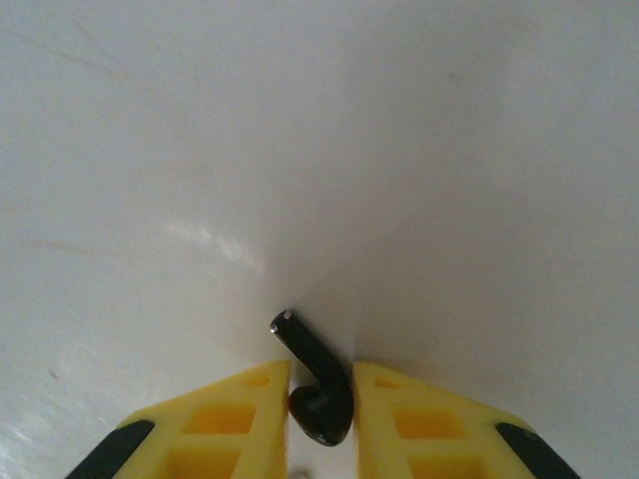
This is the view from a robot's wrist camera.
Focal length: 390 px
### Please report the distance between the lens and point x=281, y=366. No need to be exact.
approx. 8cm

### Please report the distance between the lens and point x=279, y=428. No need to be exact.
approx. 6cm

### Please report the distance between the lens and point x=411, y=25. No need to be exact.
approx. 6cm

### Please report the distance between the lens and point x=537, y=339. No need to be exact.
approx. 8cm

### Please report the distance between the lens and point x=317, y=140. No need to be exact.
approx. 7cm

